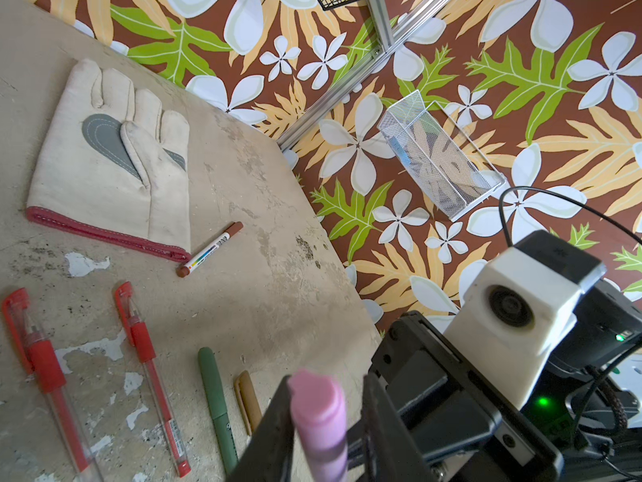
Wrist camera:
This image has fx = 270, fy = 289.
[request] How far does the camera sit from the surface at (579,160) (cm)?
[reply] about 54.3 cm
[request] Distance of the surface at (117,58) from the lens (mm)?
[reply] about 395 mm
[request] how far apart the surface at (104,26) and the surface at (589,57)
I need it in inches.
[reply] about 34.8 in
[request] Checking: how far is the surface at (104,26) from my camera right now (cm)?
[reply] about 40.1 cm
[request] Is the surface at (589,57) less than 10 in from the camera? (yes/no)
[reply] no
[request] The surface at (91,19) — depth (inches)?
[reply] about 15.3 in
